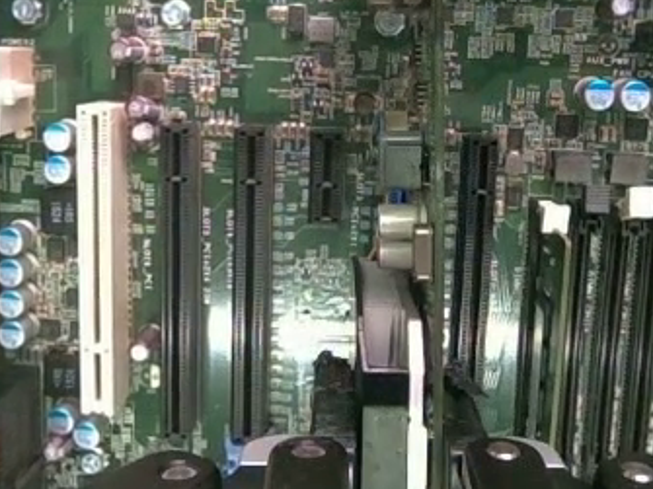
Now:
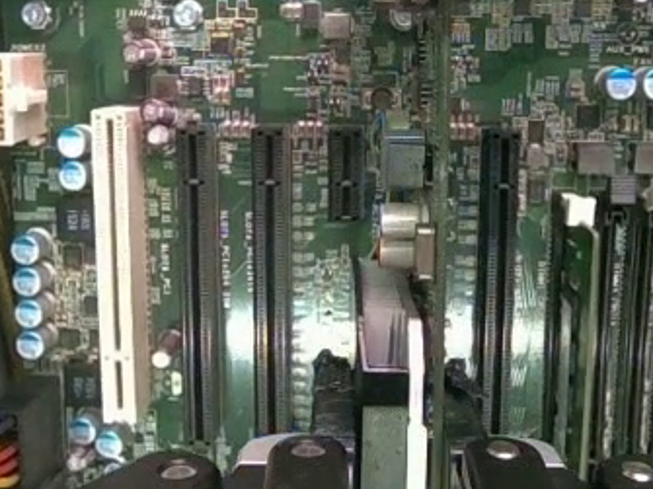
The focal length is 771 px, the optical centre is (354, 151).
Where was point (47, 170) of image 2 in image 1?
[33, 163]
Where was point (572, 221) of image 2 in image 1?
[546, 228]
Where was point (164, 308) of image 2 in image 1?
[145, 302]
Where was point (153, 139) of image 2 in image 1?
[137, 135]
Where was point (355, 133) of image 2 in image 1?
[337, 136]
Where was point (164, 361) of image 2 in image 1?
[143, 354]
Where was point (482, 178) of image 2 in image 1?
[461, 183]
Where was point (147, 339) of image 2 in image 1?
[127, 333]
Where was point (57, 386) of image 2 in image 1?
[37, 376]
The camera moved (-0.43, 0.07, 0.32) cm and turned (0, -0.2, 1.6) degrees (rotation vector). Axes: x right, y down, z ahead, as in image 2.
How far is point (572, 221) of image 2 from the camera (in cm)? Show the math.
In image 1: (546, 228)
Lens distortion: small
Corrected for the turn = (546, 228) rotated by (0, 0.2, -1.6) degrees = (551, 223)
Disparity in x = 551 - 572 = -21 px
Pixels from centre = 551 - 354 = 197 px
Depth = (focal length * move right - pixels from centre * move ahead) / disparity = (771 * (-0.43) - 197 * 0.32) / (-21) = (-331.53 - 63.04) / (-21) = -394.57 / (-21) = 18.8 cm
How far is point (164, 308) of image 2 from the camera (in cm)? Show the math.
In image 1: (145, 302)
Lens distortion: small
Corrected for the turn = (145, 302) rotated by (0, 0.2, -1.6) degrees = (152, 308)
Disparity in x = 152 - 164 = -12 px
Pixels from centre = 152 - 354 = -202 px
Depth = (focal length * move right - pixels from centre * move ahead) / disparity = (771 * (-0.43) - (-202) * 0.32) / (-12) = (-331.53 - (-64.64)) / (-12) = -266.89 / (-12) = 22.2 cm
